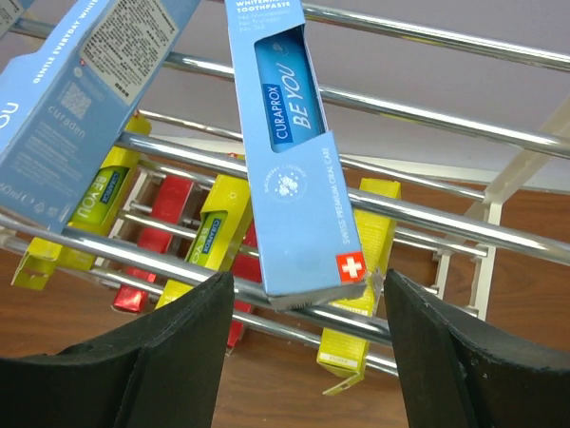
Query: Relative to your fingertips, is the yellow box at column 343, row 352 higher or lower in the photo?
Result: lower
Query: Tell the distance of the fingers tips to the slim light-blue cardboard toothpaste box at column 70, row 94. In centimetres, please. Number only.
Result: 13
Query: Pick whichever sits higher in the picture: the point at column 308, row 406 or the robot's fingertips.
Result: the robot's fingertips
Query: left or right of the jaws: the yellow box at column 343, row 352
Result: right
